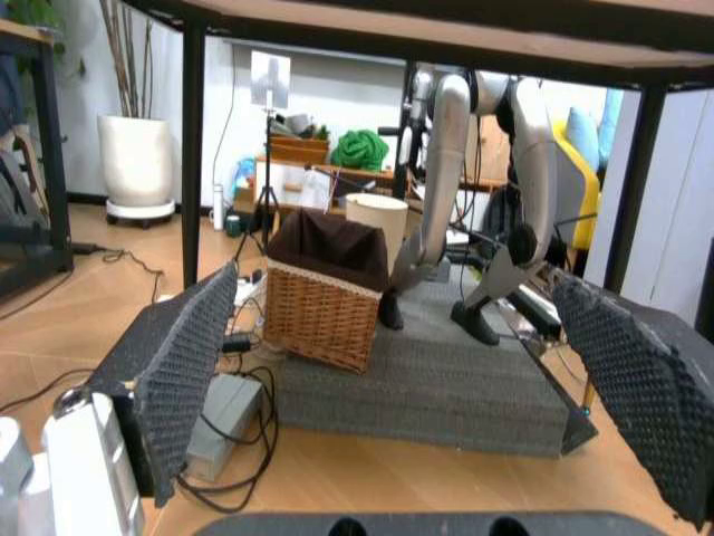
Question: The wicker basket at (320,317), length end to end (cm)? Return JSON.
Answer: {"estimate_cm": 28.8}

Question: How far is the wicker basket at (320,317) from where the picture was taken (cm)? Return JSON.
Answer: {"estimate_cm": 96.4}

